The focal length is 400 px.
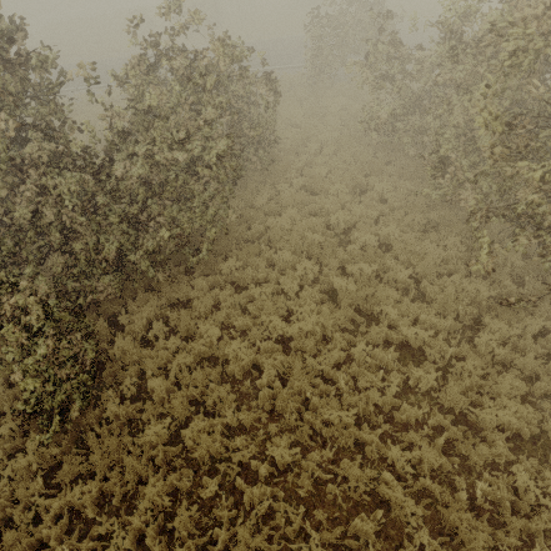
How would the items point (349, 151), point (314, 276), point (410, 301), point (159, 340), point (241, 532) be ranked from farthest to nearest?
1. point (349, 151)
2. point (314, 276)
3. point (410, 301)
4. point (159, 340)
5. point (241, 532)

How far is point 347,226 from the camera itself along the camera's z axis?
11366 mm

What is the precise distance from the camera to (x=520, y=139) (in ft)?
22.0

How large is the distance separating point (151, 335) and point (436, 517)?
19.6 feet

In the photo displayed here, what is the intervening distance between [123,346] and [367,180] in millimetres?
8799

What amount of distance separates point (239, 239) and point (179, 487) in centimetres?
642

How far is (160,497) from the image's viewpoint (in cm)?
657

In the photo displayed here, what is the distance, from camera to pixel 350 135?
15.5m

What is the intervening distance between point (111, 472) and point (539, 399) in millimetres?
7364

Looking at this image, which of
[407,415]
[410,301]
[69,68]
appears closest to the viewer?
[407,415]

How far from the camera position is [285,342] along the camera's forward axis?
28.7 feet

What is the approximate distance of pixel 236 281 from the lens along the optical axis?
10164 mm

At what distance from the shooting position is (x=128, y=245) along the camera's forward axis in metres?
8.93

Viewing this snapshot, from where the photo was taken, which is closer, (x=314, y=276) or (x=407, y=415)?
(x=407, y=415)

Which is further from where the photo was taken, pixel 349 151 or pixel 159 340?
pixel 349 151

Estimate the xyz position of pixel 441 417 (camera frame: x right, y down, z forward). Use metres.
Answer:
(2.70, 2.32, 7.21)

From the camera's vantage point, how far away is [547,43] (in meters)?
6.01

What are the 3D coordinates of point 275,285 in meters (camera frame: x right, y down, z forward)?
(-0.05, 0.20, 9.69)

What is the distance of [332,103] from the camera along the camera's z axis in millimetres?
17608

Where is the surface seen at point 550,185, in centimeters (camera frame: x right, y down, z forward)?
(411, -140, 650)

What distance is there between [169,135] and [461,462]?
7.88 metres

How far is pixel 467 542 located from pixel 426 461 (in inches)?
40.4

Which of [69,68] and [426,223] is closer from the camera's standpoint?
[426,223]
